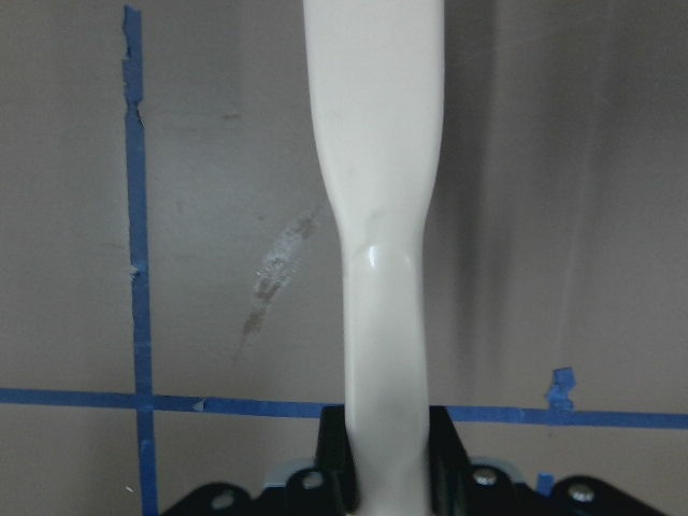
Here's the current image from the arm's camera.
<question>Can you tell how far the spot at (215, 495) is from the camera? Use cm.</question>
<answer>10.4 centimeters, roughly.</answer>
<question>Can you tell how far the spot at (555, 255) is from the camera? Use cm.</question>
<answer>27.5 centimeters, roughly.</answer>
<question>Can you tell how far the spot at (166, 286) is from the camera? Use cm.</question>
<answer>28.3 centimeters, roughly.</answer>
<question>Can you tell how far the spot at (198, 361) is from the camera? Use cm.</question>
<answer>29.2 centimeters, roughly.</answer>
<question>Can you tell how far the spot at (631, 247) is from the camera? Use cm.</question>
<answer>27.4 centimeters, roughly.</answer>
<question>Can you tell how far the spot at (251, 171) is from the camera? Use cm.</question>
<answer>26.9 centimeters, roughly.</answer>
